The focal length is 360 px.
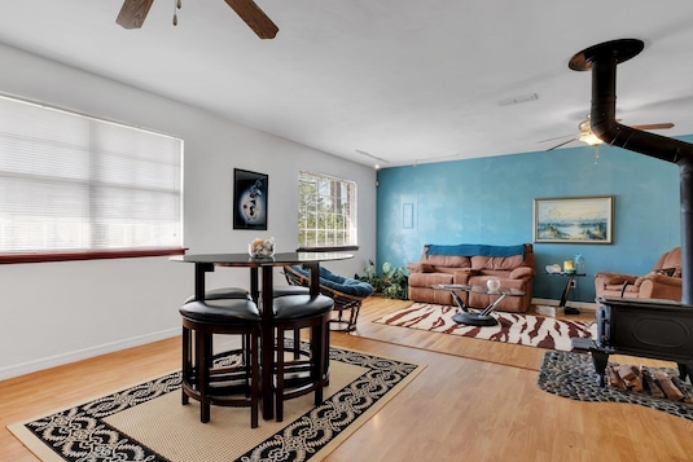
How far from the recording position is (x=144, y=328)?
139 inches

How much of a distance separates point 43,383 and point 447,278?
5.20 metres

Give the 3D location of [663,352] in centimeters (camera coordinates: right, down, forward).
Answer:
(222, 85, 263)

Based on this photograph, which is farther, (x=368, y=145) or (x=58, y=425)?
(x=368, y=145)

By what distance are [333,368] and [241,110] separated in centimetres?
300

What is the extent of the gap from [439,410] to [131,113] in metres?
3.75

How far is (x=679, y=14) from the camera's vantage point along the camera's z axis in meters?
2.41

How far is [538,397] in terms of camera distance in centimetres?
256

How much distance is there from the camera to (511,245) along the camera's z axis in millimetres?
6584

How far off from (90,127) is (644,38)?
4542 millimetres

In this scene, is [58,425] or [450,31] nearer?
[58,425]

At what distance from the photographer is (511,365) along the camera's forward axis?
320cm

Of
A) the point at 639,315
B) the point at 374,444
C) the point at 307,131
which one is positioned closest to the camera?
the point at 374,444

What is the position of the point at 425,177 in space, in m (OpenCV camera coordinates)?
(1.59, -1.08, 7.34)

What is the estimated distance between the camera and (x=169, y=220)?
3832 millimetres

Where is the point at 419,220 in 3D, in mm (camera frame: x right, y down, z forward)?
(1469, -215, 7415)

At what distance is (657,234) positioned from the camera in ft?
18.2

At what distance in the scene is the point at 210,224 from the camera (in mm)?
4215

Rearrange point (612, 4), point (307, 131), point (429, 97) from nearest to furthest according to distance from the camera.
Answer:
point (612, 4), point (429, 97), point (307, 131)

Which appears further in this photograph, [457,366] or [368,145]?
[368,145]

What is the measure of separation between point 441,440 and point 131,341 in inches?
117

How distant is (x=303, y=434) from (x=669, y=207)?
6.22 m

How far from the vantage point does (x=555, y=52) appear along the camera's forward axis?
2891 millimetres
